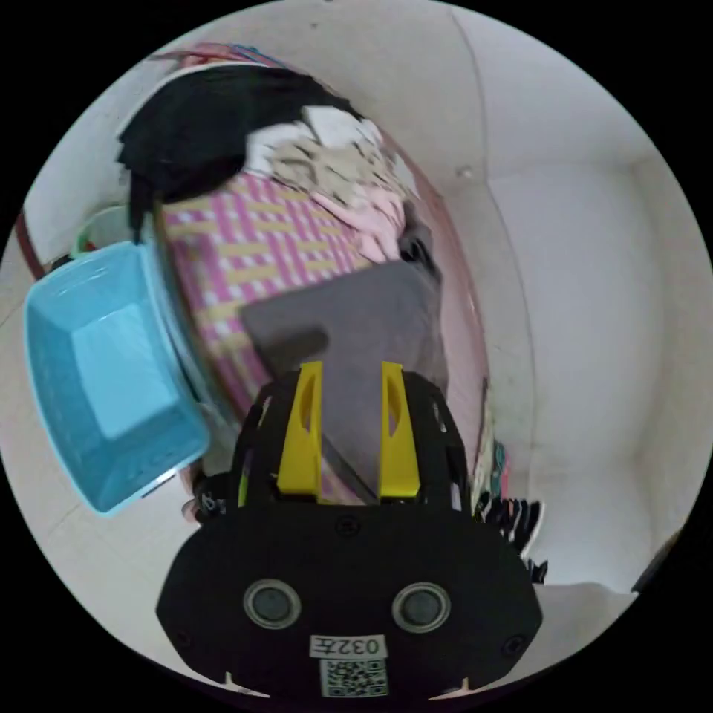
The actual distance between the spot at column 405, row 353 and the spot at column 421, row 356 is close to 87 millimeters.
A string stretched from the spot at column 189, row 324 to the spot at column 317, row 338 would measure 200 millimeters.
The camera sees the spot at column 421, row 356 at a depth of 600 millimeters.
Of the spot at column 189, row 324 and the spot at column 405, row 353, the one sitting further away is the spot at column 405, row 353.
